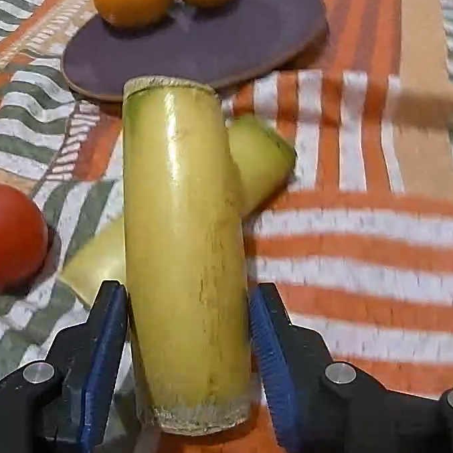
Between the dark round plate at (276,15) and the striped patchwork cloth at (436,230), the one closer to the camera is the striped patchwork cloth.
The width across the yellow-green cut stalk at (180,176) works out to 3.4 centimeters.
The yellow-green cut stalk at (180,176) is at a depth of 11.3 centimeters.
